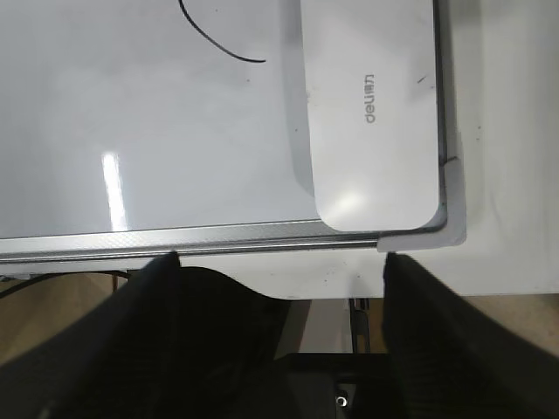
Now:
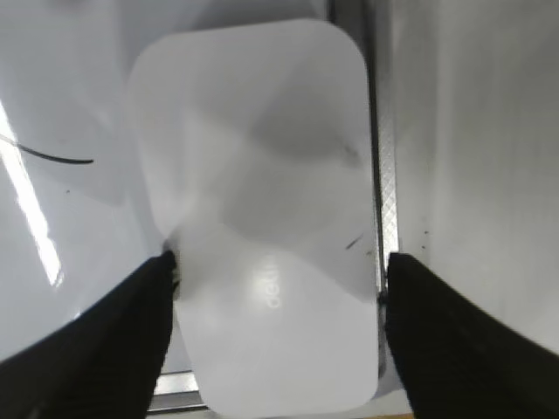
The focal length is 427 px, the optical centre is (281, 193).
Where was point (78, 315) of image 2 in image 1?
on the gripper
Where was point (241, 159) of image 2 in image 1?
[359, 26]
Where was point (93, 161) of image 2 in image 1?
[265, 60]
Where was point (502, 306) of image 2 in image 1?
[542, 191]
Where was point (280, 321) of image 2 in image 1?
[373, 136]
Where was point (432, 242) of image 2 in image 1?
[483, 131]
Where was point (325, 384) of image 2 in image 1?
[400, 195]
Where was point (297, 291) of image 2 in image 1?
[385, 113]
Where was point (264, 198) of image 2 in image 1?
[370, 49]
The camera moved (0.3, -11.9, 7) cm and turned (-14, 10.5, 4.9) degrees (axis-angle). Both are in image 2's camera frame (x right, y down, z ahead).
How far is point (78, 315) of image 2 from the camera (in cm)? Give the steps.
In image 1: it moves with the camera, so can't triangulate
Estimated depth: about 8.6 cm
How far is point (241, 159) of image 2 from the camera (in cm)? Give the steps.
In image 1: (359, 26)
Lens distortion: small
Corrected for the turn = (359, 26) rotated by (14, -10.5, -4.9) degrees = (264, -110)
Disparity in y = -110 - 159 = -269 px
Pixels from centre = -110 - 193 = -303 px
Depth = (focal length * move down - pixels from centre * move ahead) / disparity = (427 * (-11.9) - (-303) * 7) / (-269) = (-5081.3 - (-2121)) / (-269) = -2960.3 / (-269) = 11.0 cm
